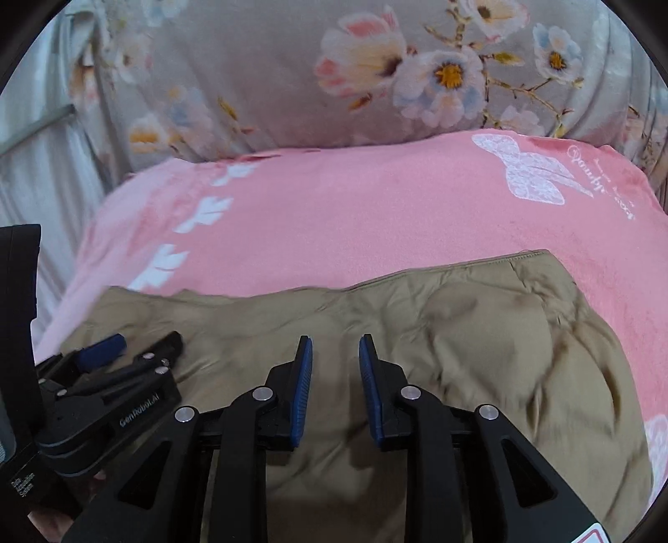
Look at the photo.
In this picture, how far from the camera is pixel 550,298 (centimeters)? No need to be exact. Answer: ~11 centimeters
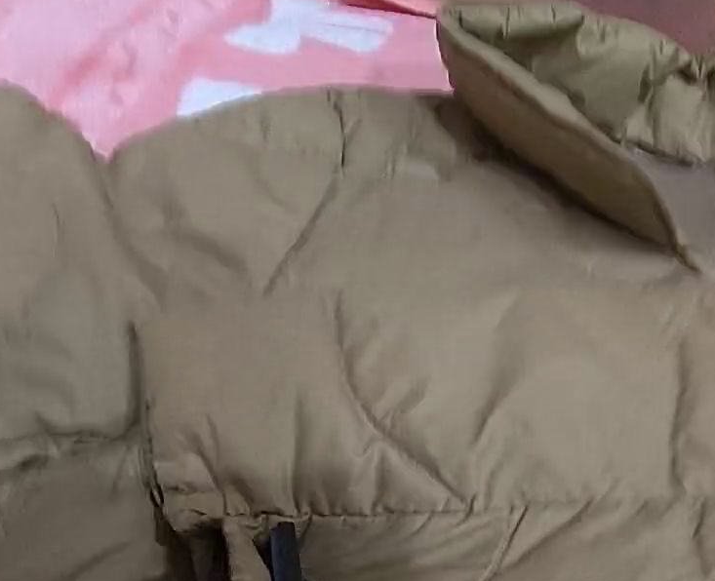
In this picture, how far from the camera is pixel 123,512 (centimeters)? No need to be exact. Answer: ~12 centimeters
